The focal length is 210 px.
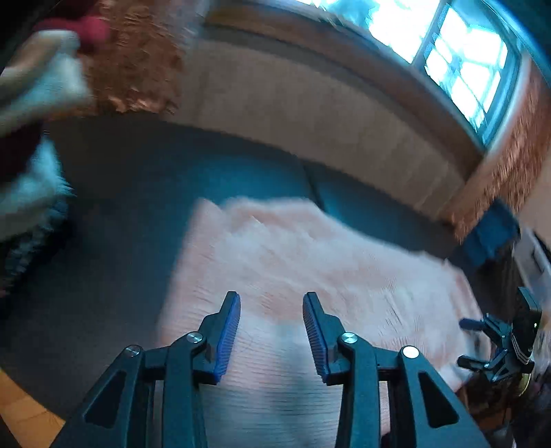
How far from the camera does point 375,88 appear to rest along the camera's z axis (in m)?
0.54

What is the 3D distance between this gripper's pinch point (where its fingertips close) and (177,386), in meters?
0.09

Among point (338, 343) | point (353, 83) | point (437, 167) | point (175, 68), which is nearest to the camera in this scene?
point (338, 343)

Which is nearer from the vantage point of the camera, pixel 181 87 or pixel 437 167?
pixel 181 87

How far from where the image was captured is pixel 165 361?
61 millimetres

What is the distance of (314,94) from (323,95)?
0.099 feet

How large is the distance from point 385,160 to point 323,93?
0.39 metres

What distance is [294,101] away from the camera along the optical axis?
602 millimetres

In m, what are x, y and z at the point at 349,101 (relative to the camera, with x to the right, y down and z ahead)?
(0.277, -0.474, 0.589)

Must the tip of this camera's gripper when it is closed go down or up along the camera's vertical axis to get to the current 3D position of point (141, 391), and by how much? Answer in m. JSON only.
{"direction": "down", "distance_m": 0.020}

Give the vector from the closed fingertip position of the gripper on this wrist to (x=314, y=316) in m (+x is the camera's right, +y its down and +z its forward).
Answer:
(0.021, 0.003, -0.037)

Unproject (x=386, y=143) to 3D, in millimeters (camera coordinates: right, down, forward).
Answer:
(468, -374, 690)

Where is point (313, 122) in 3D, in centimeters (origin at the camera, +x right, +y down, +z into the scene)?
(15.6, -40.6, 65.9)

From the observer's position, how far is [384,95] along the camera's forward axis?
21.67 inches

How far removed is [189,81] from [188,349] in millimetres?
737

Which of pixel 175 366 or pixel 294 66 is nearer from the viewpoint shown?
pixel 175 366

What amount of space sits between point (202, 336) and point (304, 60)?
74.6cm

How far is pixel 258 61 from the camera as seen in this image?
1.614 ft

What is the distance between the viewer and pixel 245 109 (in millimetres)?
618

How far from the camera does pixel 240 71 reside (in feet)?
1.68

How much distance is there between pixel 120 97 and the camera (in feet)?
1.25

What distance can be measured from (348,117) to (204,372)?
80.7 centimetres

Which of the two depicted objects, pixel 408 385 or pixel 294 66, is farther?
pixel 294 66

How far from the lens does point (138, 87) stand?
380mm

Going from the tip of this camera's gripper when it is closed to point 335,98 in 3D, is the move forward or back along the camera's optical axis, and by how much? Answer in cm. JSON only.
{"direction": "forward", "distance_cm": 45.5}

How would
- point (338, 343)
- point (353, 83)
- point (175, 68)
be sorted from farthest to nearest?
point (353, 83), point (175, 68), point (338, 343)

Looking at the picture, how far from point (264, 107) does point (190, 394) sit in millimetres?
750
